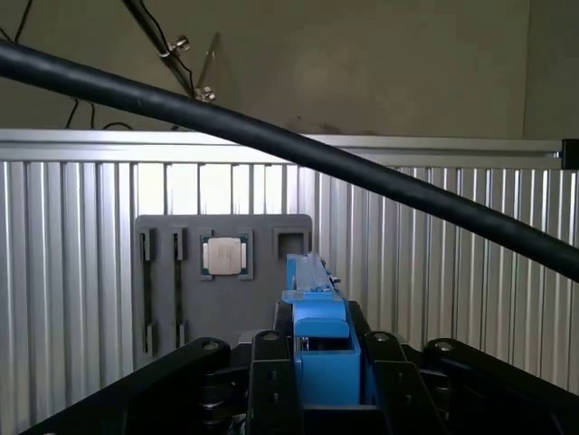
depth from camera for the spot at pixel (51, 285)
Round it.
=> Around 42 centimeters.
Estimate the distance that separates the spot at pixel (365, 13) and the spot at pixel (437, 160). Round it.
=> They're about 110 centimeters apart.
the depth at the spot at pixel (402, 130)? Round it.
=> The depth is 131 centimeters.
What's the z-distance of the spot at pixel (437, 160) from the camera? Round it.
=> It's 45 centimeters away.
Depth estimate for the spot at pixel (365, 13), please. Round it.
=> Roughly 130 centimeters.
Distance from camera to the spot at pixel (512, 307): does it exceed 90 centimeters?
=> no
